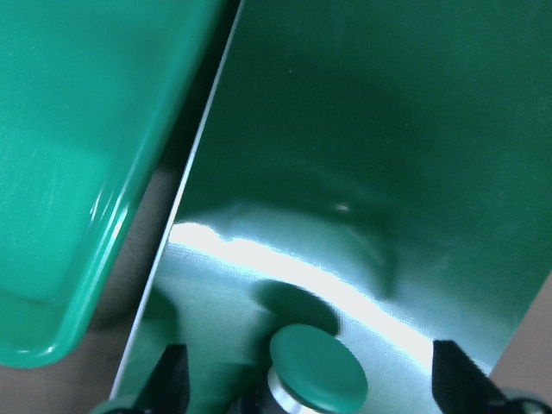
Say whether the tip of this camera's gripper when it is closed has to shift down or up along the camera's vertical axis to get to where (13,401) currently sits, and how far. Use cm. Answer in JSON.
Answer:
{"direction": "down", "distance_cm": 5.4}

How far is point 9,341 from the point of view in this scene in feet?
0.634

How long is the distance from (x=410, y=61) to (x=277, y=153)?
0.053 m

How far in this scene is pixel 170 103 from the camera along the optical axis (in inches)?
6.54

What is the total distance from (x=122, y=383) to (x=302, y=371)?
7.1 centimetres

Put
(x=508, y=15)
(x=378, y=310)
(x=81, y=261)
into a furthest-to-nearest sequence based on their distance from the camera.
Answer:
1. (x=81, y=261)
2. (x=378, y=310)
3. (x=508, y=15)

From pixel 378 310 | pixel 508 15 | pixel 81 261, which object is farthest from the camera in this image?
pixel 81 261

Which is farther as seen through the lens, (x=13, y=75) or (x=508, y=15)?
(x=13, y=75)

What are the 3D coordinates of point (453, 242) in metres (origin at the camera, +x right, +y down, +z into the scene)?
(0.067, 0.014, 0.154)

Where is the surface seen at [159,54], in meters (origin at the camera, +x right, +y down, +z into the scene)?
(-0.053, -0.068, 0.178)

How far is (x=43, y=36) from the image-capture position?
0.173 metres

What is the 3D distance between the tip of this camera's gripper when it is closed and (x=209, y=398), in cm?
4.4

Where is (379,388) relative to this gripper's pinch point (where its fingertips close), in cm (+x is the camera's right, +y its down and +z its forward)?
(3.2, 2.0, 1.1)

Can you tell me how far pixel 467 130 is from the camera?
141mm

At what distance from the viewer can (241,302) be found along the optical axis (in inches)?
5.96

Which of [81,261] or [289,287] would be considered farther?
[81,261]

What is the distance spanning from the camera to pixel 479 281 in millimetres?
160

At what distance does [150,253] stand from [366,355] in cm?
12.0

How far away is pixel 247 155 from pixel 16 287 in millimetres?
154

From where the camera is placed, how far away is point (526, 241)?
0.157 metres

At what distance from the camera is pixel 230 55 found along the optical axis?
12.5 cm

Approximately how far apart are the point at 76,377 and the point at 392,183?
0.207 meters

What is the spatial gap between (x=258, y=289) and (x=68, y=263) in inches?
4.49

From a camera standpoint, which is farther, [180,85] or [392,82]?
[180,85]

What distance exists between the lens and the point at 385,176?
14.3 cm

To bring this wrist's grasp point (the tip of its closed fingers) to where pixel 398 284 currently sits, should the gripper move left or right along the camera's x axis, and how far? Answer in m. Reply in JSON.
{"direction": "right", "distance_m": 0.035}

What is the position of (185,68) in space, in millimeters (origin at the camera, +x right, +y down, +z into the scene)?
(-38, -56, 163)
